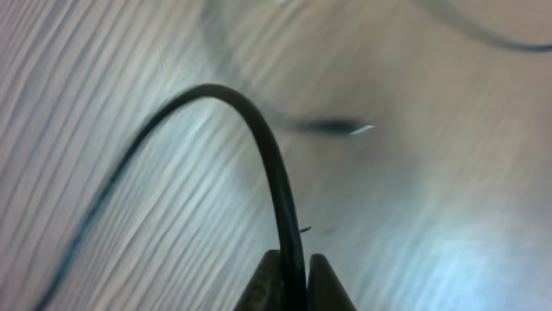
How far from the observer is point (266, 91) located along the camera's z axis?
0.905ft

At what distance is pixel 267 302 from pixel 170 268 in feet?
0.774

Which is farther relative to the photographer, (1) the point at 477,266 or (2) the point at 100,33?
(1) the point at 477,266

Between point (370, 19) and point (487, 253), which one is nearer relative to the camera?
point (370, 19)

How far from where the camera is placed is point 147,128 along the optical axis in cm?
27.6

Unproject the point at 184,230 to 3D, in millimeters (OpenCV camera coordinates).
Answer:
(-65, 53, 284)

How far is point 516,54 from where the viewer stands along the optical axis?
0.278 m

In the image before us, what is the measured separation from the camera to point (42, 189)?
0.278 m

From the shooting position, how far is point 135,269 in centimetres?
28.5

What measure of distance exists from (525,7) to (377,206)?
0.193 metres

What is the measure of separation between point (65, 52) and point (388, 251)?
0.897ft

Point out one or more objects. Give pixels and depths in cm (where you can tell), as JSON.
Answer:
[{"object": "dark plug", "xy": [337, 128], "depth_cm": 28.0}, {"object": "cable", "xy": [267, 146]}]

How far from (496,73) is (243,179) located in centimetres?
20.9

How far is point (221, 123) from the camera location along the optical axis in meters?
0.277

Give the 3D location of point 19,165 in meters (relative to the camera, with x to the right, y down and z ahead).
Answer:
(-0.176, 0.006, 0.276)

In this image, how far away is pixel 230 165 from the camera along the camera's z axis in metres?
0.280

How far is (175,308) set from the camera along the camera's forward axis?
28.9cm
